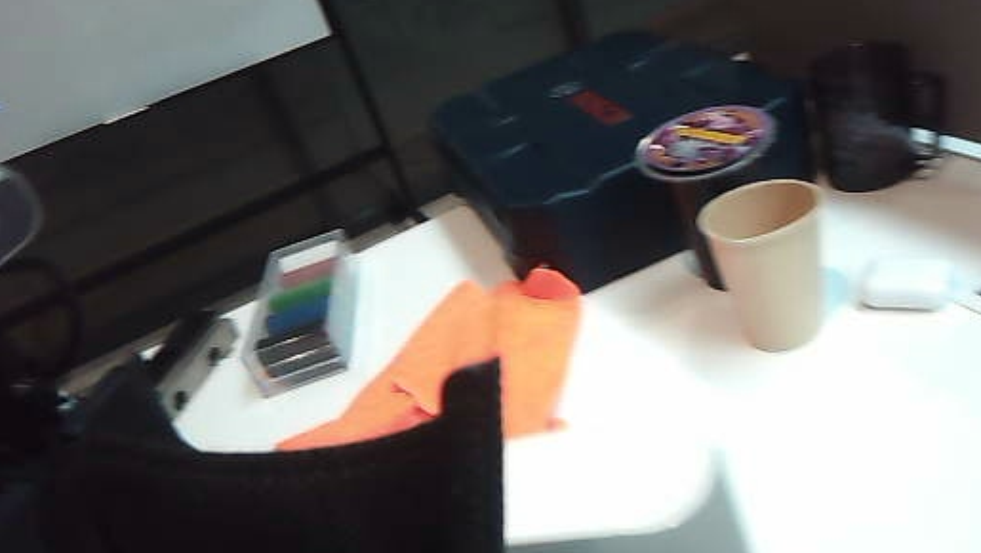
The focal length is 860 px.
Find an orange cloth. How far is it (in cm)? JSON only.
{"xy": [519, 321], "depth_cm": 67.7}
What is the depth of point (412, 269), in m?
0.844
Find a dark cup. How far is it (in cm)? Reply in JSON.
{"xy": [871, 98], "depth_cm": 68.3}
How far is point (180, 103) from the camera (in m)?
2.434
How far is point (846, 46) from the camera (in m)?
0.719
